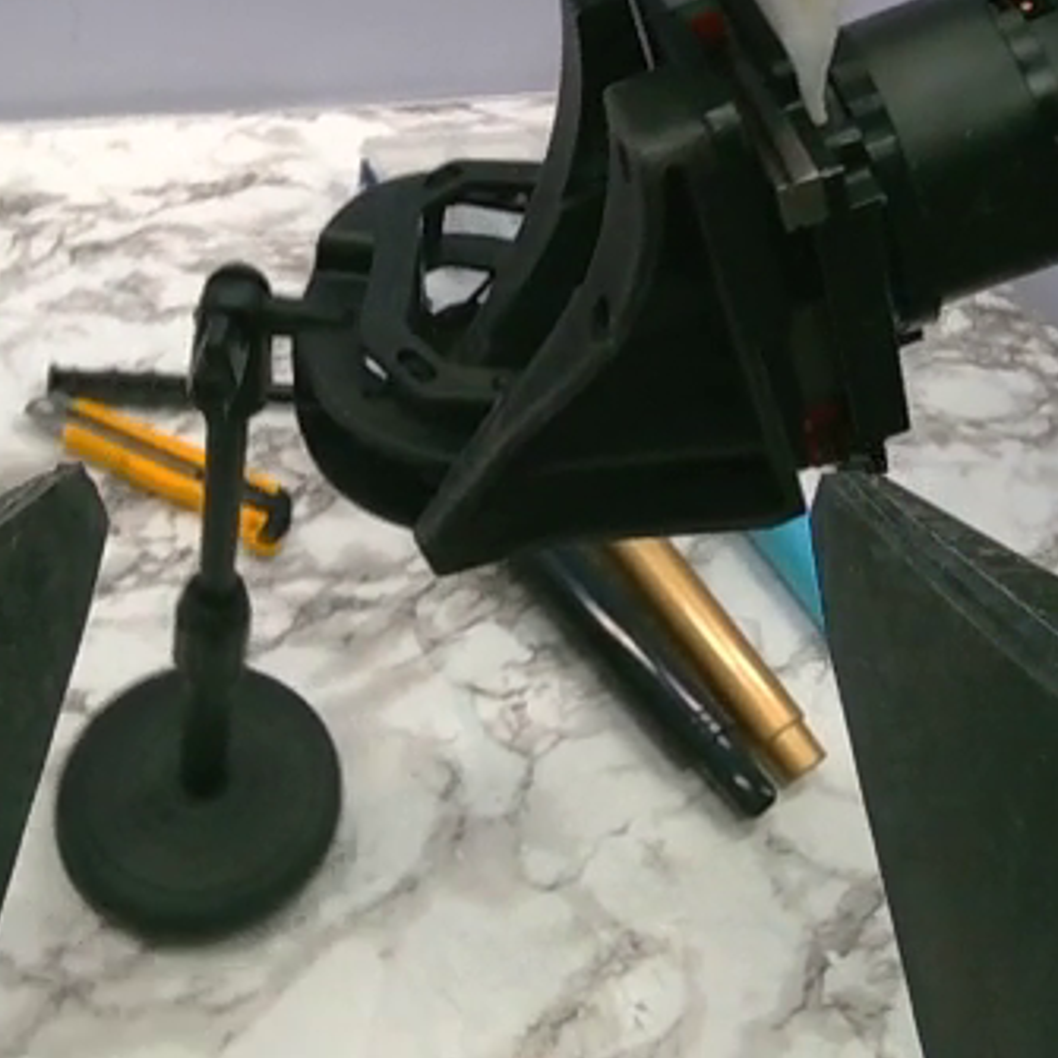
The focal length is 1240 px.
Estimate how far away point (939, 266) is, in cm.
21.8
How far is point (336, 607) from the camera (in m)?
0.587
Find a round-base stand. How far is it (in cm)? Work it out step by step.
Position in the image: (175, 863)
Endpoints: (58, 806), (339, 806)
Apparent size = 339 - 58 = 281 px
Actual size ~ 10.7 cm
Depth = focal length * actual size / apparent size = 1240 * 10.7 / 281 = 47.2 cm
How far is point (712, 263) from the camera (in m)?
0.204
